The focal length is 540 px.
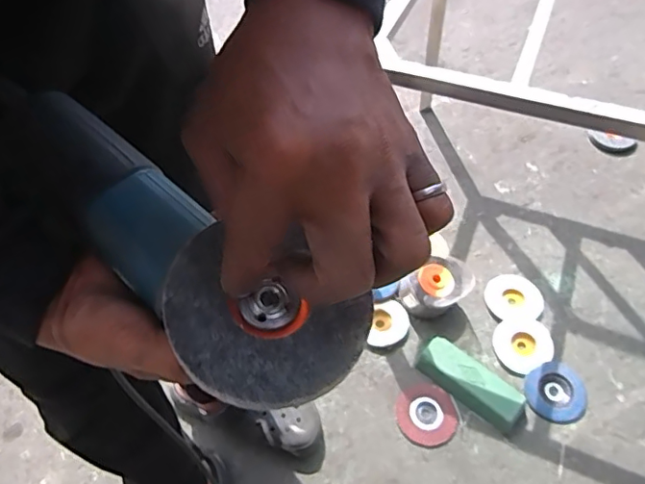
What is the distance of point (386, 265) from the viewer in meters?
0.213

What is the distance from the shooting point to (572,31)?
4.695ft

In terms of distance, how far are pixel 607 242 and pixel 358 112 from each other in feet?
3.327

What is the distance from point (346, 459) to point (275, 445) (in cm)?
11.4

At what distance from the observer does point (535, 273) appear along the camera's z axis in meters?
1.046

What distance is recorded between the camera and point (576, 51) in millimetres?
1409

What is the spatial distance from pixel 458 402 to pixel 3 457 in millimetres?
742

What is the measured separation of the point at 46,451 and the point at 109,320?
73.2 cm

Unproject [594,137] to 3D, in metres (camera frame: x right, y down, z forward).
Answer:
(0.605, -0.236, 1.228)

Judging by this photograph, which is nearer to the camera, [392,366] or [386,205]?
[386,205]

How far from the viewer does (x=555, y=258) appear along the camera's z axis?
106.1 centimetres

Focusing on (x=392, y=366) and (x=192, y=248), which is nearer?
(x=192, y=248)

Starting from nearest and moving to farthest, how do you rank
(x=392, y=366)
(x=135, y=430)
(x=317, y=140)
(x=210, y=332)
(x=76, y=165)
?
(x=317, y=140), (x=210, y=332), (x=76, y=165), (x=135, y=430), (x=392, y=366)

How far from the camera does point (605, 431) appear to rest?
86.1 cm

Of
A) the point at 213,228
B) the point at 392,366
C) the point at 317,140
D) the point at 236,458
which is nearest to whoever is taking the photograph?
the point at 317,140

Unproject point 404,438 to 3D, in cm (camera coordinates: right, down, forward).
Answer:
(12.6, 30.7, 87.4)

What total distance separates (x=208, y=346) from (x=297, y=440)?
63.9 centimetres

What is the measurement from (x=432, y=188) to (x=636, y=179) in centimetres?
110.6

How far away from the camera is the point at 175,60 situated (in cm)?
45.3

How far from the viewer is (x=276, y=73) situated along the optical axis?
0.659 feet

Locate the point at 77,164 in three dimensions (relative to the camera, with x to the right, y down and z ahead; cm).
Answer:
(-14.9, -4.8, 32.1)

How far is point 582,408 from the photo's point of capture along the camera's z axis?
88.1cm

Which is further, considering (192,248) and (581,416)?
(581,416)
